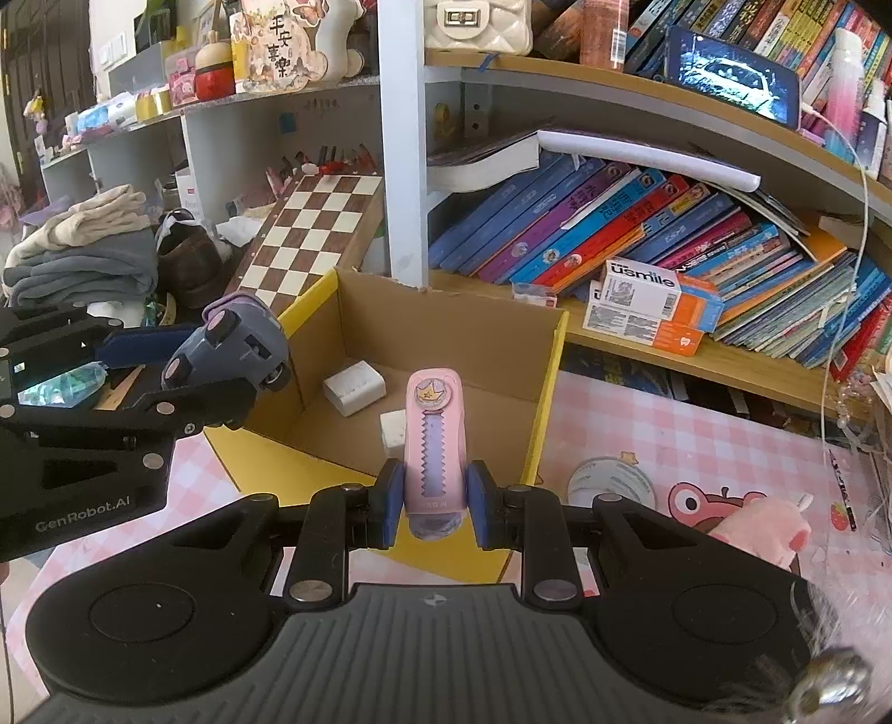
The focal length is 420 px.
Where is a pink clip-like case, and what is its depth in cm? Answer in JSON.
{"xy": [434, 440], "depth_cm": 15.1}
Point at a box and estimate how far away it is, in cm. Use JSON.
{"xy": [549, 385], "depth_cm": 28.0}
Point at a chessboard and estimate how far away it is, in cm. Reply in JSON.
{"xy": [310, 234], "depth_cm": 47.1}
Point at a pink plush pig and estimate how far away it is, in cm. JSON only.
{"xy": [759, 527], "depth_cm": 23.8}
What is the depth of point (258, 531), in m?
0.073
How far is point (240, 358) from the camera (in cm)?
16.1
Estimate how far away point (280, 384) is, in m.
0.179
